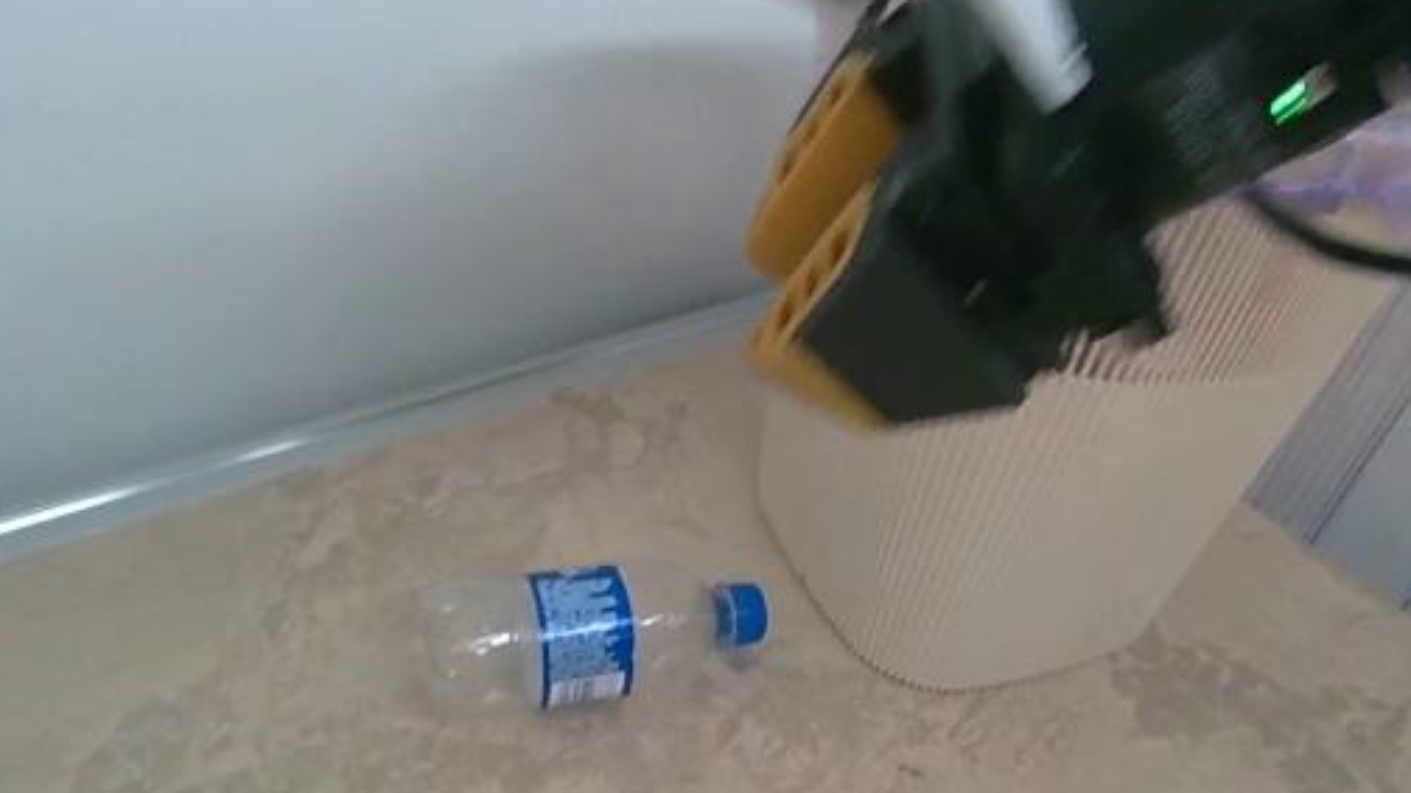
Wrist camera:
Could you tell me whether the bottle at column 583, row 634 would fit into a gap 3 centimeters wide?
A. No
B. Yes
A
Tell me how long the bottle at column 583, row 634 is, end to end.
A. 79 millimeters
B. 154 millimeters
B
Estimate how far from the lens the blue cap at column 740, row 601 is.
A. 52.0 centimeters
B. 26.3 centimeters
A
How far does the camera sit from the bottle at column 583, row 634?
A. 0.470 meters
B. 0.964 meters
A
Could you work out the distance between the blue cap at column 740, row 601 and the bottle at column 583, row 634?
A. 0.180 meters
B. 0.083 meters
B
